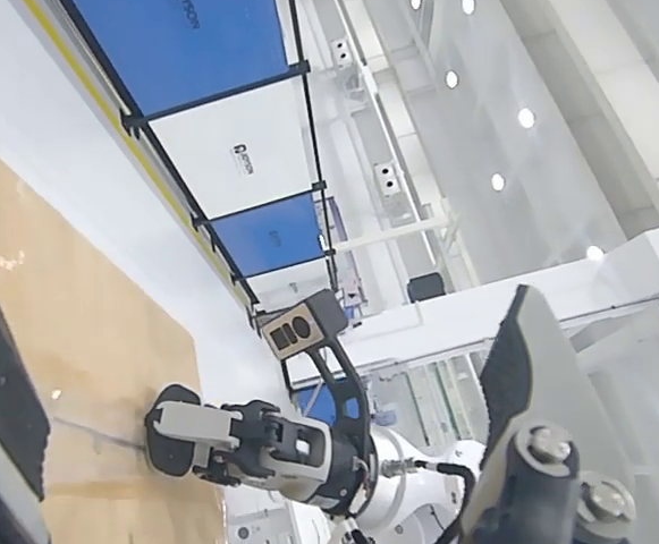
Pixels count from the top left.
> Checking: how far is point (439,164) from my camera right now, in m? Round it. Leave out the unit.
8.67
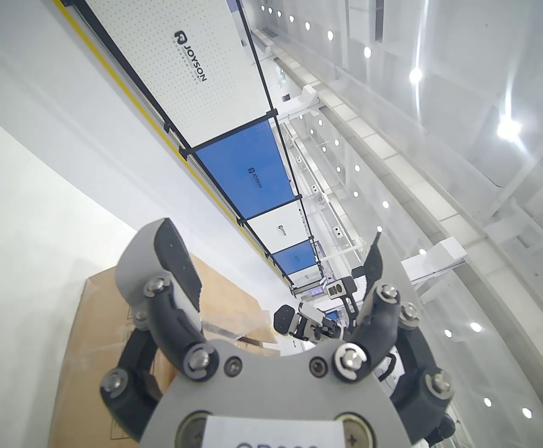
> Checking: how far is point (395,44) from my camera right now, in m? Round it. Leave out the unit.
5.39
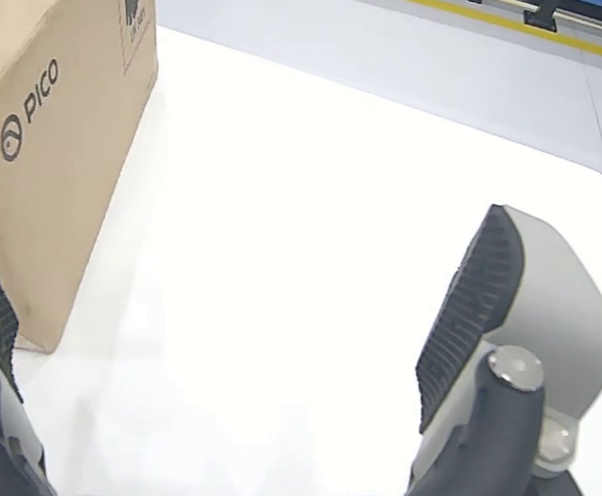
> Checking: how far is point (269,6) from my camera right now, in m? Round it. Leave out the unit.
1.81
